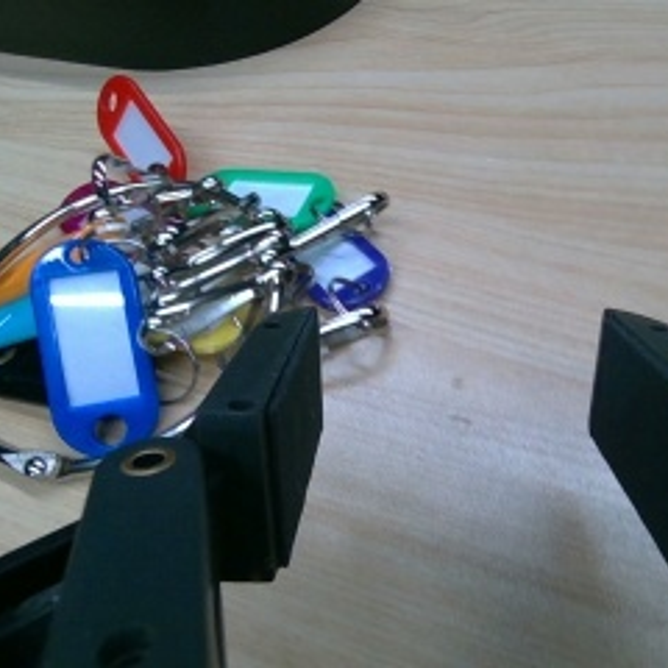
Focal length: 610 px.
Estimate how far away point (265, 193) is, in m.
0.17
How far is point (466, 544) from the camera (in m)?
0.12
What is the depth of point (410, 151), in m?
0.19
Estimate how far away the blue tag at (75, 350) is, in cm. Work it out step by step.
Real size ≈ 1.9 cm
Endpoints: (43, 356), (134, 340)
Size in pixels = √((134 − 43)² + (356 − 340)²) = 92 px
Distance = focal length × real size ÷ size in pixels = 610 × 1.9 ÷ 92 = 12.6 cm
